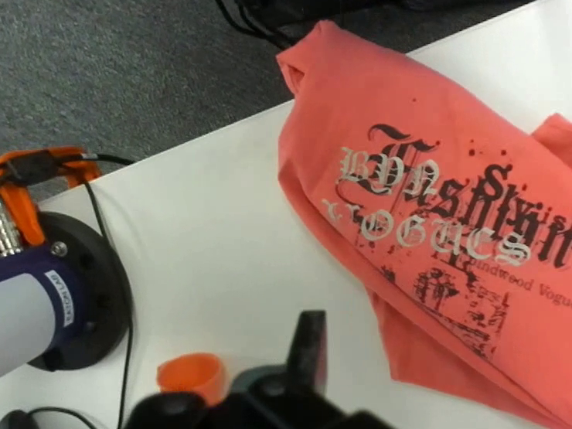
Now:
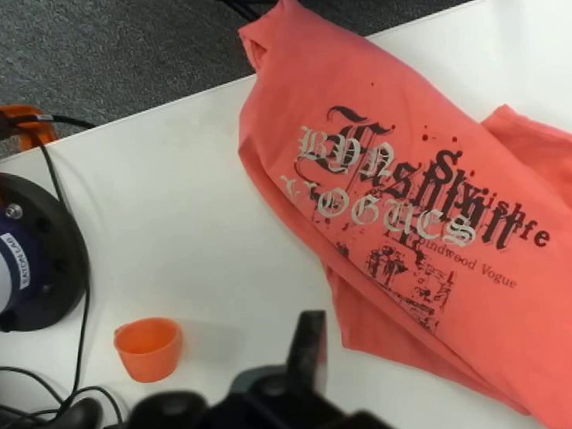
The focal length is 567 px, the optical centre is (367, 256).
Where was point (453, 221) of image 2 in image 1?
[505, 239]
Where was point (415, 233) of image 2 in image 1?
[465, 253]
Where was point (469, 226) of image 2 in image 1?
[523, 243]
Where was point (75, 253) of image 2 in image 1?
[118, 288]
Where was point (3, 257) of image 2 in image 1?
[47, 294]
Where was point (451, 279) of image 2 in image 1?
[506, 301]
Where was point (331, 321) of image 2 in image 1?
[378, 353]
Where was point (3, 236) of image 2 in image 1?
[48, 274]
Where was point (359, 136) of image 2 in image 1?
[402, 154]
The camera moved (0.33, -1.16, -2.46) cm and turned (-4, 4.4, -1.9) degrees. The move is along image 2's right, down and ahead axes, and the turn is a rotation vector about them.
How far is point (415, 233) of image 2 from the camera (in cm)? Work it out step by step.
Same point in image 1: (465, 253)
Lens distortion: small
With the camera's turn undone = (465, 253) rotated by (4, -4.4, 1.9) degrees = (422, 216)
Disparity in y = 216 - 233 = -17 px
Pixels from centre = 216 - 256 = -40 px
Depth = (focal length * move down - pixels from centre * move ahead) / disparity = (567 * (-1.16) - (-40) * (-2.46)) / (-17) = (-657.72 - 98.4) / (-17) = -756.12 / (-17) = 44.5 cm
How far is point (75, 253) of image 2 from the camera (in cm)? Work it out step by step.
Same point in image 1: (118, 288)
Lens distortion: small
With the camera's turn undone = (118, 288) rotated by (4, -4.4, 1.9) degrees = (64, 240)
Disparity in y = 240 - 253 = -13 px
Pixels from centre = 240 - 256 = -16 px
Depth = (focal length * move down - pixels from centre * move ahead) / disparity = (567 * (-1.16) - (-16) * (-2.46)) / (-13) = (-657.72 - 39.36) / (-13) = -697.08 / (-13) = 53.6 cm
